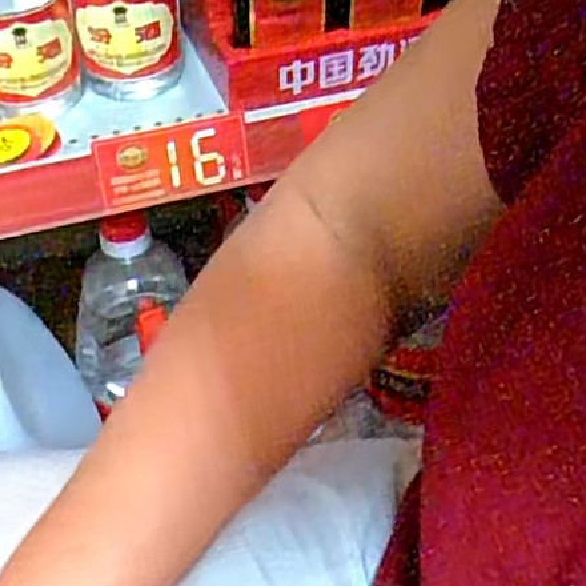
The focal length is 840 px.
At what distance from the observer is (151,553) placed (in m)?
0.303

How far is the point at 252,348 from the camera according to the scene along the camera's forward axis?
13.94 inches

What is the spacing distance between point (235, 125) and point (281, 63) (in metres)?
0.063

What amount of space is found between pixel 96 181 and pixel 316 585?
0.879ft

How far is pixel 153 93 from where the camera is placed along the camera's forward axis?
1.945 ft

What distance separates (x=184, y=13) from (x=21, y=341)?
273mm

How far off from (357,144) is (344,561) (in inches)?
8.59

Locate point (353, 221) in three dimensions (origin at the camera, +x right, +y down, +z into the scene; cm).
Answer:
(2.5, -3.0, 35.7)

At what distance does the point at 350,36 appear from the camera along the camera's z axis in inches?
22.39

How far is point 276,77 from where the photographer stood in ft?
1.866

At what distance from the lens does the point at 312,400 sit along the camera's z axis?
356 mm

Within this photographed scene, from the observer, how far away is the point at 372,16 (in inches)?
22.25

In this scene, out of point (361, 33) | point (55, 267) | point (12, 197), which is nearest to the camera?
point (12, 197)

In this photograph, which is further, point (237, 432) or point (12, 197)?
point (12, 197)

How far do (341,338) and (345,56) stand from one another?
281mm

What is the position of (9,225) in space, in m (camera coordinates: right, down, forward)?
(-0.177, -0.042, 0.517)

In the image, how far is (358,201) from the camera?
35.3 cm

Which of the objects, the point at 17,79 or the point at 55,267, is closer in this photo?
the point at 17,79

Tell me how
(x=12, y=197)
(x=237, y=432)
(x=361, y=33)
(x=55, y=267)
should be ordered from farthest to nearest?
(x=55, y=267) → (x=361, y=33) → (x=12, y=197) → (x=237, y=432)

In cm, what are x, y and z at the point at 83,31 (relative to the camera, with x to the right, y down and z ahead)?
(-13.9, -17.4, 54.4)

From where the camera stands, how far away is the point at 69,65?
0.548 meters

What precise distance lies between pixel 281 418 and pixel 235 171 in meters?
0.243

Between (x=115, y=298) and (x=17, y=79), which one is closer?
(x=17, y=79)
